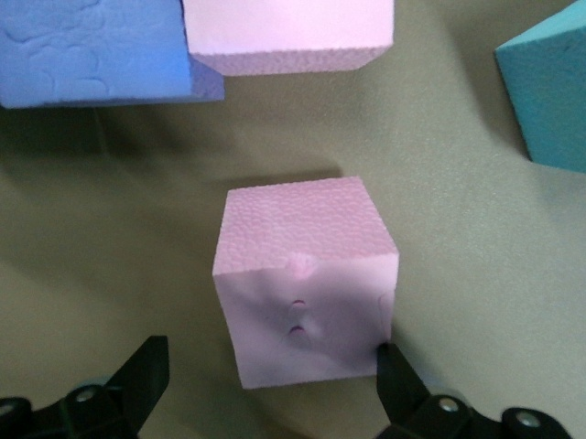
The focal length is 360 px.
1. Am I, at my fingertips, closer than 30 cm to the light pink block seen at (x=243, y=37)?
Yes
